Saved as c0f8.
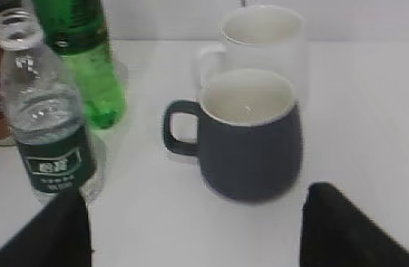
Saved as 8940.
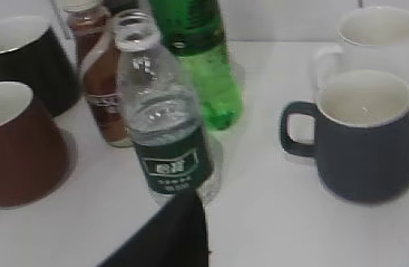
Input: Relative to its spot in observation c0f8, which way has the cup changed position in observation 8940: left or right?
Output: right
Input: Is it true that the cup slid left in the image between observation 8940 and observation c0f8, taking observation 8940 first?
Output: yes
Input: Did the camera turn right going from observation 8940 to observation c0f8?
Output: yes
